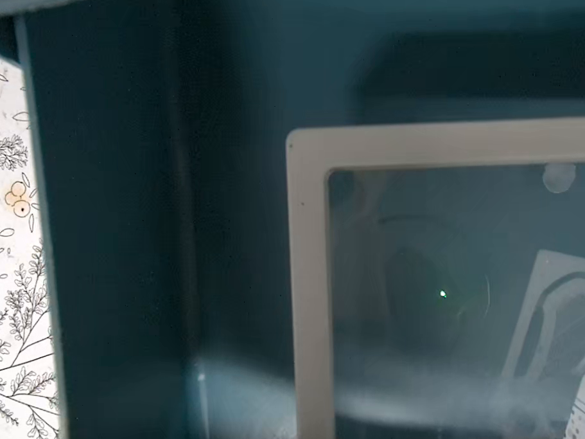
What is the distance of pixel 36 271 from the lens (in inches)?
8.95

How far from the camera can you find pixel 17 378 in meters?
0.226

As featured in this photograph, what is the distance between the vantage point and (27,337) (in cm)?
22.6

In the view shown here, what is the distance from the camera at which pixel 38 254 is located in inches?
8.97

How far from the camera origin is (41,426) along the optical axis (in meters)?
0.222

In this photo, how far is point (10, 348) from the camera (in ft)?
0.748

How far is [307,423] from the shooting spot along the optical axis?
0.283 ft

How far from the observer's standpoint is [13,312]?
228 millimetres

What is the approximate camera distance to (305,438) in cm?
8.5
